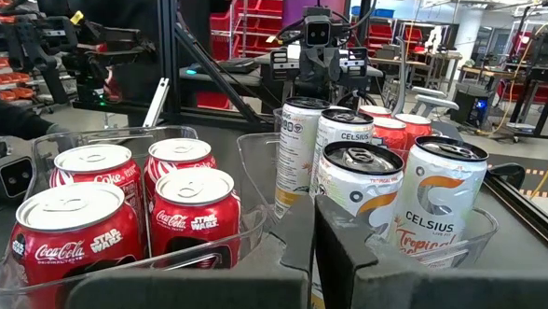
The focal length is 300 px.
What's the range from the camera to the surface at x=160, y=27? roughly 74.6 cm
Please identify which of the surface at x=535, y=228 and the surface at x=259, y=258 is nearest the camera. the surface at x=259, y=258
Can you tell how far the surface at x=15, y=19 is from the camera? roughly 52.2 cm
Work out how far the surface at x=91, y=189 is from the camera's viewpoint. roughly 19.8 cm
depth of the surface at x=520, y=143 roughly 355.6 cm
How far would I have to move to get from the surface at x=259, y=258 to the surface at x=535, y=228 in a straight line? roughly 60.6 cm
Please determine how far apart the surface at x=442, y=67 and the surface at x=15, y=19 are. roughly 454.9 cm
